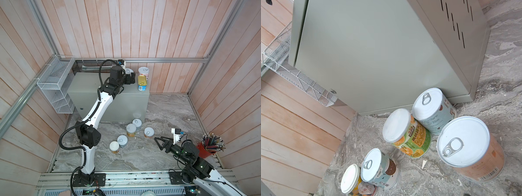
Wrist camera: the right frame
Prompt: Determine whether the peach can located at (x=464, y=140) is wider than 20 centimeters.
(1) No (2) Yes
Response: 1

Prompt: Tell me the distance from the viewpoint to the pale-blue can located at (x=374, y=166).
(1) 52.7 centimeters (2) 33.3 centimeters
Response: 2

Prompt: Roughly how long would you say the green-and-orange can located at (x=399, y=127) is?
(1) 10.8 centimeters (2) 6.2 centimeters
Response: 1

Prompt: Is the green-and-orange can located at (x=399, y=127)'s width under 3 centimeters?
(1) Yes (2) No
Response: 2

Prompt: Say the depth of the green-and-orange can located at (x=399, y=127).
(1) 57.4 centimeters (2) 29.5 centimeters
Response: 2

